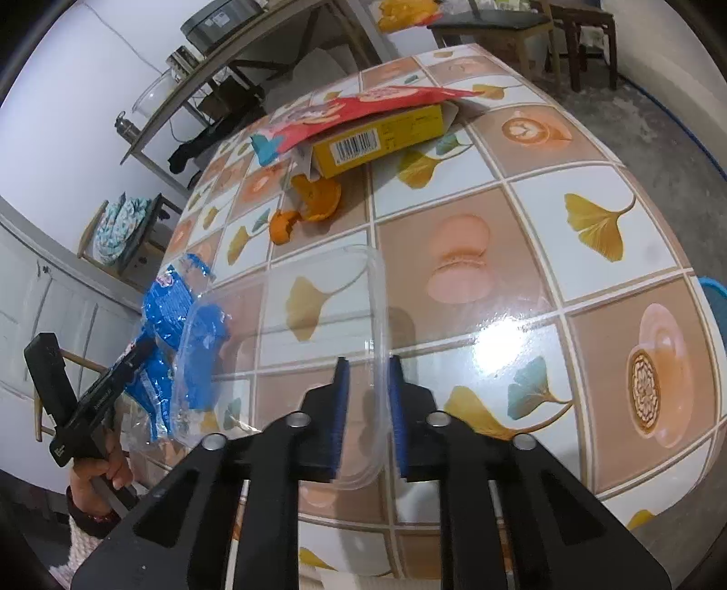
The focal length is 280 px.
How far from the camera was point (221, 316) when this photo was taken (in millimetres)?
217

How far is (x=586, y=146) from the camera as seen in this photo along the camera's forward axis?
0.148 m

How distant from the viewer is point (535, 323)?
0.128 meters

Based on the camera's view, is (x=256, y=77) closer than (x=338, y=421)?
No

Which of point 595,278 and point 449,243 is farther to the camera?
point 449,243

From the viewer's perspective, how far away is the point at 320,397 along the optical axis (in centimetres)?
9.4

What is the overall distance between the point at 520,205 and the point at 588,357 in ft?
0.347

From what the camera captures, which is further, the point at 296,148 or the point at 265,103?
the point at 265,103

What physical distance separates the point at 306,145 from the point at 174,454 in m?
0.321

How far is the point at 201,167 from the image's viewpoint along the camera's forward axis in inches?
44.18

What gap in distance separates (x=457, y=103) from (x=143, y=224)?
1.501 m

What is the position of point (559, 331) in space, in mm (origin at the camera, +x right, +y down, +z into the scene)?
(99, 17, 120)

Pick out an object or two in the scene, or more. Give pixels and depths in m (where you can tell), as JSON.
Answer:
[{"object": "red packet", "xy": [363, 102], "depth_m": 0.197}, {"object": "yellow box", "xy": [386, 140], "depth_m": 0.203}, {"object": "clear plastic container", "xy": [379, 317]}]

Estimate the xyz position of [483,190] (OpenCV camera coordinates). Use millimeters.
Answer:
(81, -77, 176)

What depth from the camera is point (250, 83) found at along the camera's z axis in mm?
1511

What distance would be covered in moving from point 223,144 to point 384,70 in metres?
0.457

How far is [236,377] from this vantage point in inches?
8.07

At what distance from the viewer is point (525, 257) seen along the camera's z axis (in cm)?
14.4
